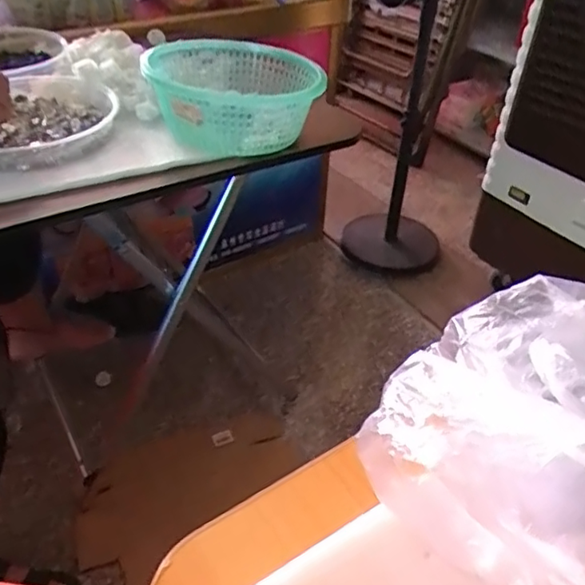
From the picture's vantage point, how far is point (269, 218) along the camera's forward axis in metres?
1.655

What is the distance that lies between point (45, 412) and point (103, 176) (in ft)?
2.277

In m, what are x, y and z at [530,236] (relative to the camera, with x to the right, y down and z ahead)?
(0.584, -0.136, 1.404)

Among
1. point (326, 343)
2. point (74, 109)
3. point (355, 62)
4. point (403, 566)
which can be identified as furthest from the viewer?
point (355, 62)

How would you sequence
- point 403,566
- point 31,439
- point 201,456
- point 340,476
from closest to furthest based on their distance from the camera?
point 403,566 < point 340,476 < point 31,439 < point 201,456

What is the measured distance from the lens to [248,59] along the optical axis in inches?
33.88

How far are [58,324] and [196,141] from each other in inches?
25.71

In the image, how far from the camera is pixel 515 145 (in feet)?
4.525

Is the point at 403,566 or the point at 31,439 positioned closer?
the point at 403,566

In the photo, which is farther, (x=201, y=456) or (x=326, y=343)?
(x=326, y=343)

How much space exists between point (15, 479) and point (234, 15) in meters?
1.051

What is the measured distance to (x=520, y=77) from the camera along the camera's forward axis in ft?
4.184

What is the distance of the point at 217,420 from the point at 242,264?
1.517ft

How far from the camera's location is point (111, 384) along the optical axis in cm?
130.2

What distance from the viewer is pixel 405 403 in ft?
0.930

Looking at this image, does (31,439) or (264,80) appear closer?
(264,80)

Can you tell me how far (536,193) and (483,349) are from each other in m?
1.117

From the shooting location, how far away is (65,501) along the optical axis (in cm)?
111.9

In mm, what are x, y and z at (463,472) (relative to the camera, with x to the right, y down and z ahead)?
(68, 72, 228)

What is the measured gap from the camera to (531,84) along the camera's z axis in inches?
50.54

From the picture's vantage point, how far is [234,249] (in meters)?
1.632

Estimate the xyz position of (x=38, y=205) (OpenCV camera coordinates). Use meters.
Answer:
(-0.292, -0.100, 0.657)

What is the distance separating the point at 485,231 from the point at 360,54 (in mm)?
1207
